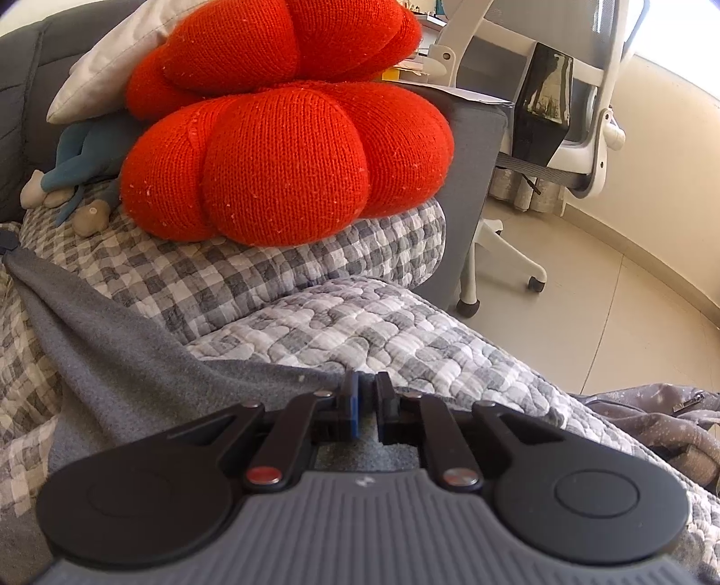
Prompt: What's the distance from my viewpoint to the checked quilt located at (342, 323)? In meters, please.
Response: 0.215 meters

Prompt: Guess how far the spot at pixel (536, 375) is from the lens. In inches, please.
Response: 8.2 inches

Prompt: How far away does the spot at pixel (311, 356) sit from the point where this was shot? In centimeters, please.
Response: 19.2 centimeters

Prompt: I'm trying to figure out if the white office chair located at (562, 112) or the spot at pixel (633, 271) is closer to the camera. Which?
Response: the white office chair located at (562, 112)

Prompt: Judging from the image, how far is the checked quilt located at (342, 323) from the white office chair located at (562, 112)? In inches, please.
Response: 26.2 inches

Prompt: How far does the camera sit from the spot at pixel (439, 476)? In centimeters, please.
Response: 5.6 centimeters

